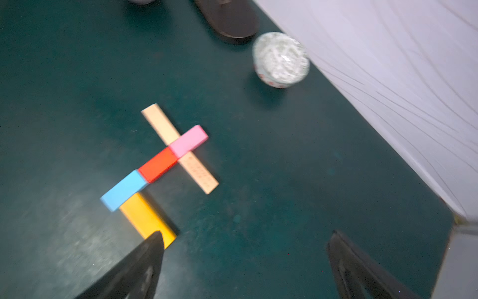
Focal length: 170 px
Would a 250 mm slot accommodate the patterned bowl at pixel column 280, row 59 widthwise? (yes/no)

yes

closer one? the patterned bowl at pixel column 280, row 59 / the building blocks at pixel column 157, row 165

building blocks

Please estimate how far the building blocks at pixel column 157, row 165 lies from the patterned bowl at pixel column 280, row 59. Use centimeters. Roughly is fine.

33

